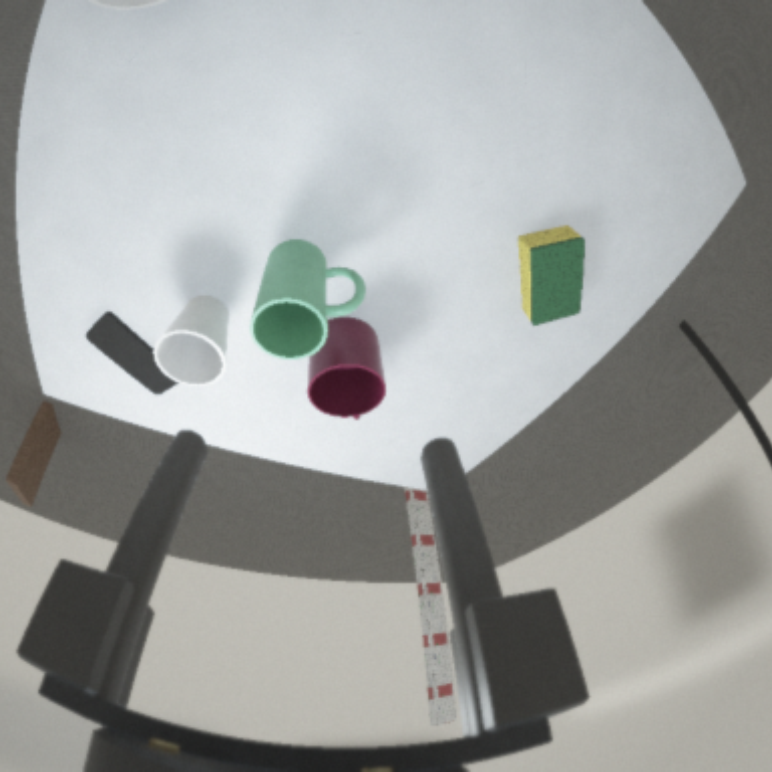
[INFO] sideways offset of pixel (x=204, y=364) from fingertips: left by 15 centimeters
[INFO] the mug @ (x=304, y=286) L-R distance from jaws: left by 2 centimeters
[INFO] closer to TCP (the phone/the mug @ (x=346, y=382)): the mug
[INFO] the mug @ (x=304, y=286) offset from the fingertips along pointing direction: 19 centimeters
[INFO] fingertip aim correction toward the sponge: right by 24 centimeters; up by 2 centimeters
[INFO] forward gripper travel left to the cup @ (x=196, y=352): 27 centimeters
[INFO] jaw alignment to pixel (x=525, y=268): right by 21 centimeters; up by 2 centimeters
[INFO] end effector line-up move for pixel (x=155, y=169): left by 17 centimeters; up by 12 centimeters
